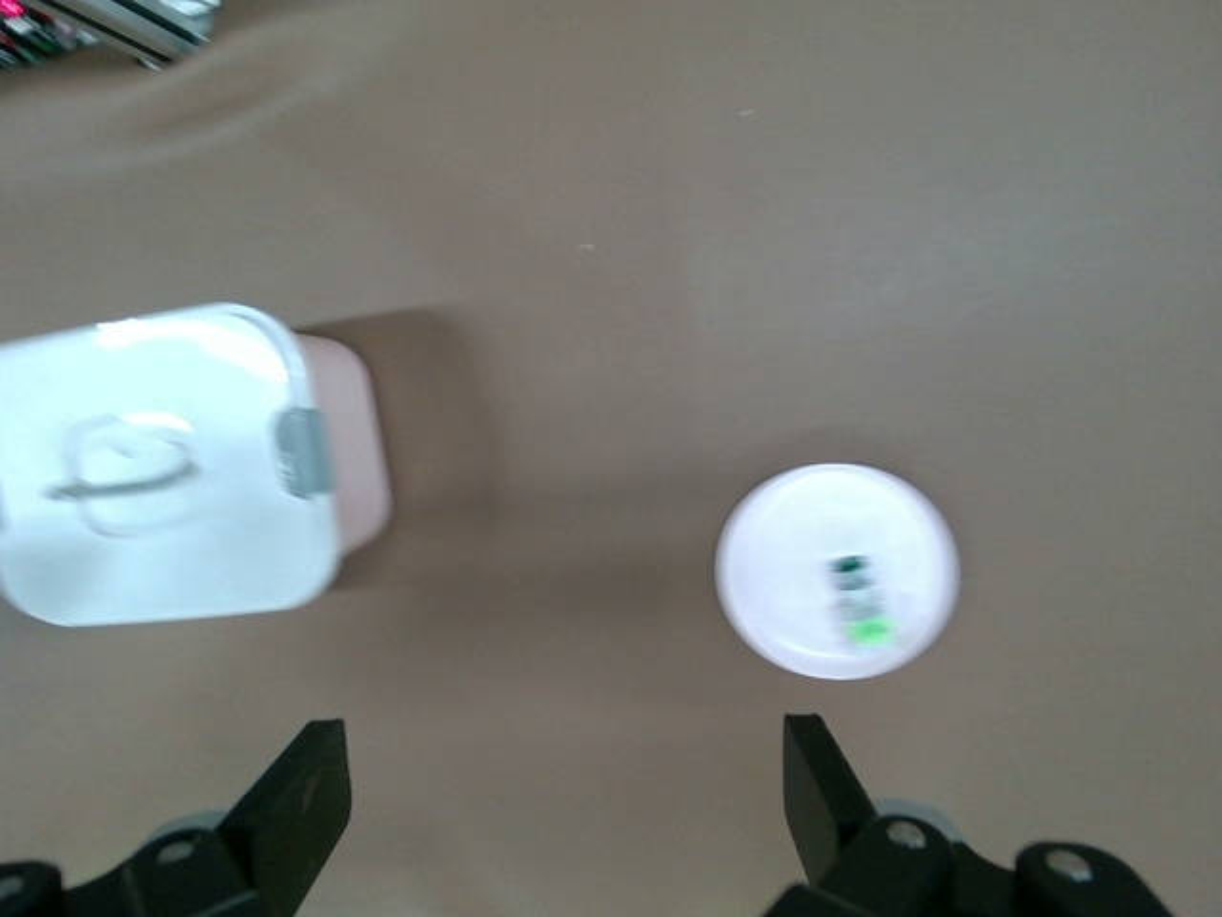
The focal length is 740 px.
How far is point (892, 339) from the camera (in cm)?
59.3
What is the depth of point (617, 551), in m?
0.668
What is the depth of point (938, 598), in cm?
60.3
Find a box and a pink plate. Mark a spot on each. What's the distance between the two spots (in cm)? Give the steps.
Box: at (163, 469), depth: about 57.5 cm
Pink plate: at (835, 572), depth: about 61.6 cm
Gap across the image: about 54.5 cm
Depth gap = 61.6 - 57.5 = 4.1 cm
Straight-line distance = sqrt(gap across the image^2 + depth gap^2) = sqrt(54.5^2 + 4.1^2) = 54.7 cm
